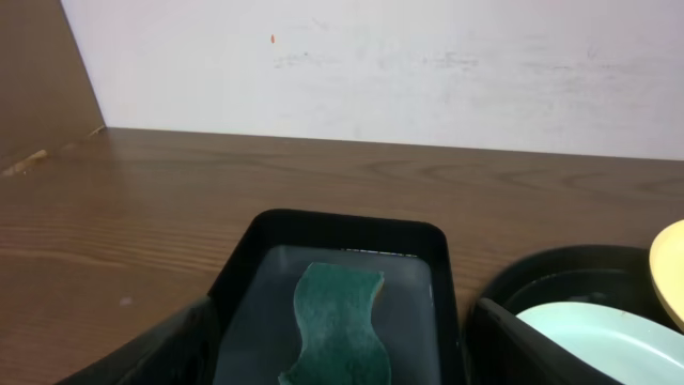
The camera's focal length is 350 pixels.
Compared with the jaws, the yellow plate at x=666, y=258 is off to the right.
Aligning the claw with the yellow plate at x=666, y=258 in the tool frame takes 0.291 metres right and 0.117 metres down.
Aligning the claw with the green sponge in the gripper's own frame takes 0.000 metres right and 0.125 metres down.
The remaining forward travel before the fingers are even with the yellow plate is 0.183 metres.
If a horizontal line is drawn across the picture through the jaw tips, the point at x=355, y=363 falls below it.
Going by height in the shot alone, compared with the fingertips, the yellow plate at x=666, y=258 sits higher.
